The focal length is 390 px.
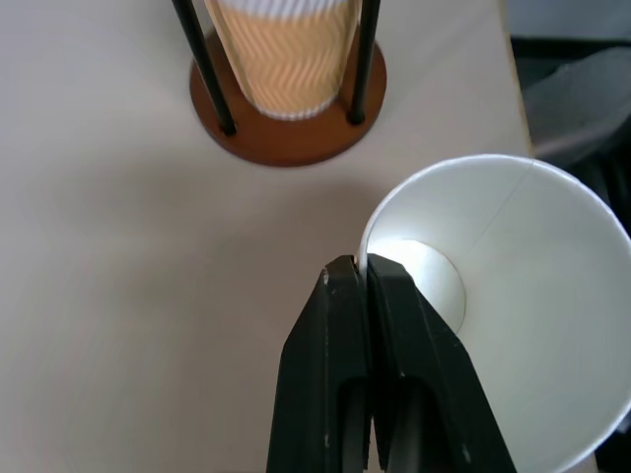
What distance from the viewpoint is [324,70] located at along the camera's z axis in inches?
7.27

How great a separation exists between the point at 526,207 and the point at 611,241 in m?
0.021

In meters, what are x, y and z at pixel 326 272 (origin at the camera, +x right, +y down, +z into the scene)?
(0.002, 0.007, 0.081)

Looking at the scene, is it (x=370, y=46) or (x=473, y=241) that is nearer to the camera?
(x=473, y=241)

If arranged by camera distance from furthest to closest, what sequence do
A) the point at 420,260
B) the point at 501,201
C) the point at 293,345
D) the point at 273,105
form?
the point at 273,105, the point at 420,260, the point at 501,201, the point at 293,345

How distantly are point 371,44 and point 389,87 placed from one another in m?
0.059

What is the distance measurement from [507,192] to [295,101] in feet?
0.434

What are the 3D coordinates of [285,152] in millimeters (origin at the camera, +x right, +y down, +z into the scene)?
(-16, -47, 212)

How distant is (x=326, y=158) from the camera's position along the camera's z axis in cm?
21.4

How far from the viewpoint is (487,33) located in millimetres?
241

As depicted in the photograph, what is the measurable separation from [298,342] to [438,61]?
22.3 cm

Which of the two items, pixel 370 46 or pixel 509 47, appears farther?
pixel 509 47

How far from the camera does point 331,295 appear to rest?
7.2cm

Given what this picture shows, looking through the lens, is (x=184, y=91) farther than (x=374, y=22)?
Yes

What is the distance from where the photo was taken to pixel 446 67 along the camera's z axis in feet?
0.764

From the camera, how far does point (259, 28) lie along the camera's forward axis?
15.0cm

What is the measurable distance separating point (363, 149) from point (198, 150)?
91 mm

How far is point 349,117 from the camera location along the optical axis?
0.707 ft

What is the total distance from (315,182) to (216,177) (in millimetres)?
54

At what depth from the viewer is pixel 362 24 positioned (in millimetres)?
164

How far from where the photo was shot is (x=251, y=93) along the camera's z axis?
0.670ft

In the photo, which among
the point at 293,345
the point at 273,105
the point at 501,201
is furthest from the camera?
the point at 273,105

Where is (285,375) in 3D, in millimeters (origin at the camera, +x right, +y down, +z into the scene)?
(-5, 22, 62)
